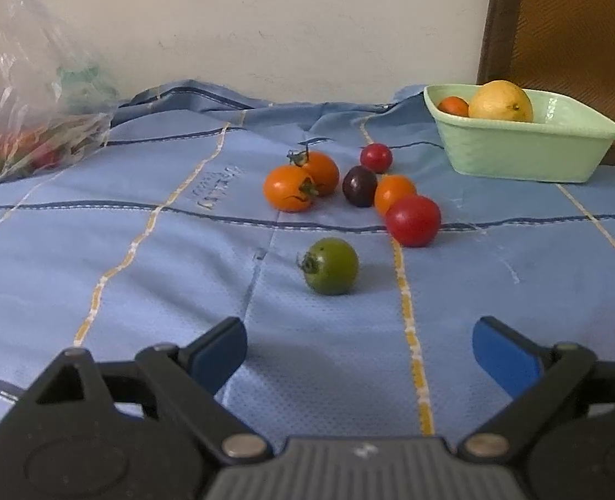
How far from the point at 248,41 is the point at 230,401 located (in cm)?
42.4

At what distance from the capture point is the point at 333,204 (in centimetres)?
27.5

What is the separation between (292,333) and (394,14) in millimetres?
409

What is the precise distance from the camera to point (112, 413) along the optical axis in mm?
68

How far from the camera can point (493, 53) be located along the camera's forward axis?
42.1 centimetres

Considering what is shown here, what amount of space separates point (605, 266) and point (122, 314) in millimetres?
273

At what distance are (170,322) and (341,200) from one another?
14.9 centimetres

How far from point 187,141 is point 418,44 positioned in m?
0.29

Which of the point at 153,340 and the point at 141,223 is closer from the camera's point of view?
the point at 153,340

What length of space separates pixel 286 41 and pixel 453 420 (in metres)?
0.44

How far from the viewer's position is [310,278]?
0.19 meters

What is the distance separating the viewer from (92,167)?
35.2 cm

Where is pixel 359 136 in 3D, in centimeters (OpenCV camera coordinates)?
(5.3, -11.9, 41.9)

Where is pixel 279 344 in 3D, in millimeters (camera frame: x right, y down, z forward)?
(-12, 40, 171)

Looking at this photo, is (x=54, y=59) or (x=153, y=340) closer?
(x=153, y=340)

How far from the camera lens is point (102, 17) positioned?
1.346 feet

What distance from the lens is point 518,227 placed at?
0.797 feet

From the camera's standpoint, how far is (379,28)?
0.43 metres

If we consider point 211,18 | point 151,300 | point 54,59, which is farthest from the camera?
point 211,18

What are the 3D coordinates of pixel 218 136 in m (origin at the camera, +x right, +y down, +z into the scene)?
(-0.091, -0.111, 0.393)

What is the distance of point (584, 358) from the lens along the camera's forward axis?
78 millimetres

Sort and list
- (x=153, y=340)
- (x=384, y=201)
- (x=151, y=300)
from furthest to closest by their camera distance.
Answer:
(x=384, y=201), (x=151, y=300), (x=153, y=340)

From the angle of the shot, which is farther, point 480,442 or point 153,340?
point 153,340
